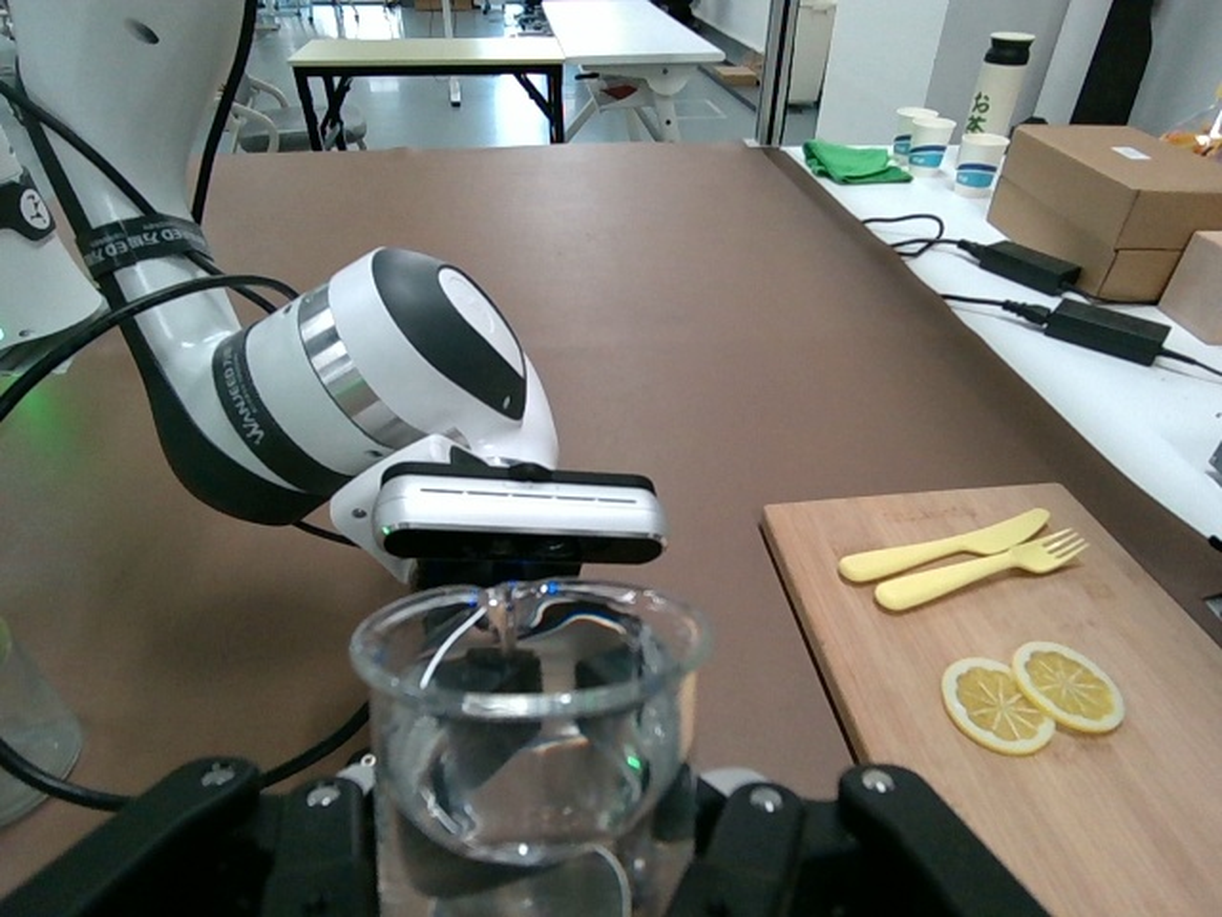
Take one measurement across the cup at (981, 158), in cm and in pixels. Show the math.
Actual size ≈ 9.8 cm
Endpoints: (975, 197), (986, 133)
Size in pixels = √((986 − 975)² + (197 − 133)²) = 65 px
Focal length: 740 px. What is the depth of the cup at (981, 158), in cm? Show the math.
Distance = focal length × actual size / size in pixels = 740 × 9.8 / 65 = 111.6 cm
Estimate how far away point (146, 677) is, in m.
0.432
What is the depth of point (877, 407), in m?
0.675
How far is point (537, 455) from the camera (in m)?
0.327
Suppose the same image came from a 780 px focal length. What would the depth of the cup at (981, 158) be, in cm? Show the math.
Distance = focal length × actual size / size in pixels = 780 × 9.8 / 65 = 117.6 cm
